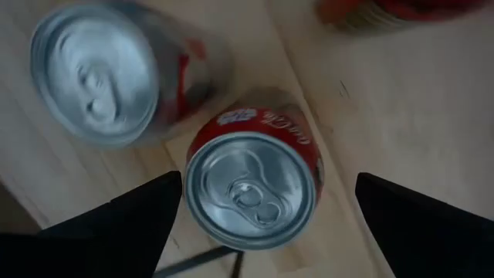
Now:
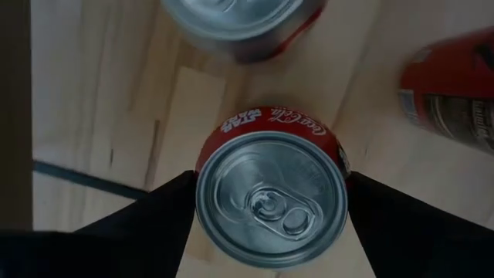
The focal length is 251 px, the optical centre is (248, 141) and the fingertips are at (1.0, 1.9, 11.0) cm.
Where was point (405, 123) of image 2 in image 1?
[357, 40]
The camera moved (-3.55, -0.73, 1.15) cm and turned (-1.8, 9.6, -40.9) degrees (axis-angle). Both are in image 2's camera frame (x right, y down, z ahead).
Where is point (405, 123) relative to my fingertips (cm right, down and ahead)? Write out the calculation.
Same point in image 1: (357, 40)
Lens distortion: small
Corrected for the turn = (357, 40) rotated by (1.8, -9.6, 40.9) degrees = (352, 116)
Shift in x = 352 - 405 = -53 px
Pixels from centre = 352 - 248 = 104 px
Depth = (focal length * move right - pixels from centre * move ahead) / shift = (251 * (-3.55) - 104 * 1.15) / (-53) = (-891.05 - 119.6) / (-53) = -1010.65 / (-53) = 19.1 cm
Right of the camera ~ 12.1 cm
Down from the camera ~ -1.4 cm
From the fingertips = (right, down, depth) - fingertips = (12.1, -1.4, 19.1) - (1.0, 1.9, 11.0) = (11.1, -3.3, 8.1) cm
Would the fingertips close on that exact spot? no
